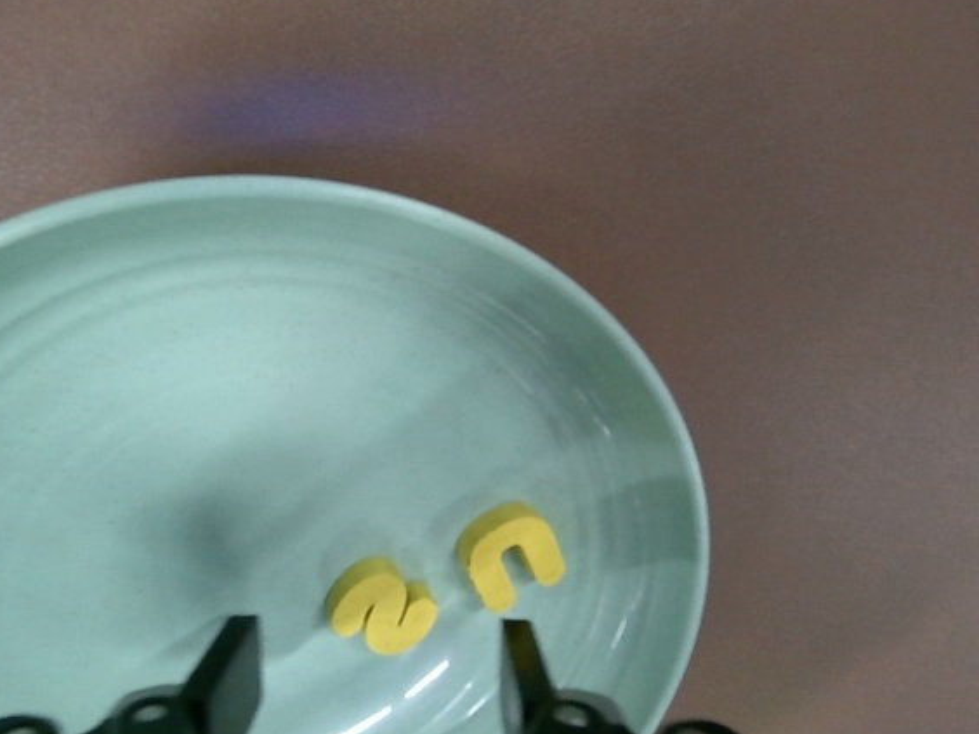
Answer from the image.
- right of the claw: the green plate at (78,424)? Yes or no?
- no
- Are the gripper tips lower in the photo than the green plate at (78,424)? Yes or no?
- yes
